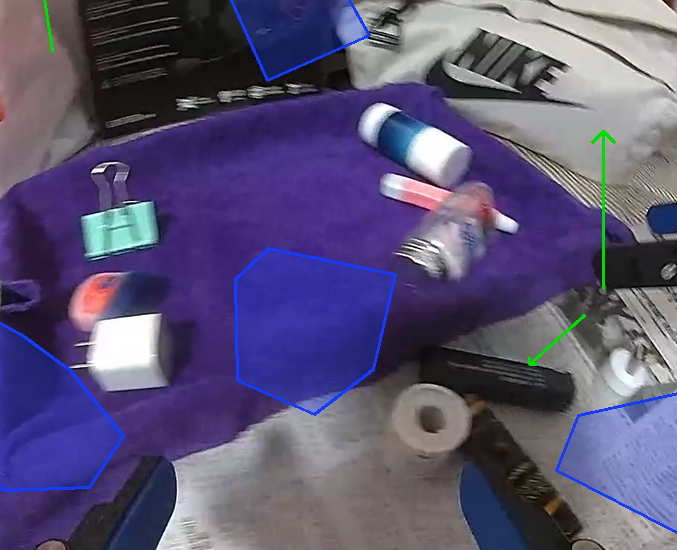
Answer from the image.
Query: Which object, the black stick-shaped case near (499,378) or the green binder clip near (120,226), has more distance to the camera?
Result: the green binder clip
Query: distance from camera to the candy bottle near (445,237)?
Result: 21.7 cm
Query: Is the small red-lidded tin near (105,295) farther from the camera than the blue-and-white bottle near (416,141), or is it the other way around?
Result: the blue-and-white bottle
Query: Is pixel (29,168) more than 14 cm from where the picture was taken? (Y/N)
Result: Y
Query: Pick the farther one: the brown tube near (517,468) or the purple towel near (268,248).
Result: the purple towel
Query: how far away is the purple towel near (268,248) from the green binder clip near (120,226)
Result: 9.0 cm
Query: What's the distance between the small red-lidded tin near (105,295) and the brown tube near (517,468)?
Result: 20.3 cm
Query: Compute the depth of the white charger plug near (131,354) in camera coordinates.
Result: 16.6 cm
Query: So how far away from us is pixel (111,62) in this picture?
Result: 30.2 cm
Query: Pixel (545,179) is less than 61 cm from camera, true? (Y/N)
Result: Y
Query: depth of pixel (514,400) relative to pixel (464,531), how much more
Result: 3.9 cm
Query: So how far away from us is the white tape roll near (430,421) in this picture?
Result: 16.2 cm
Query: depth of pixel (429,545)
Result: 14.6 cm
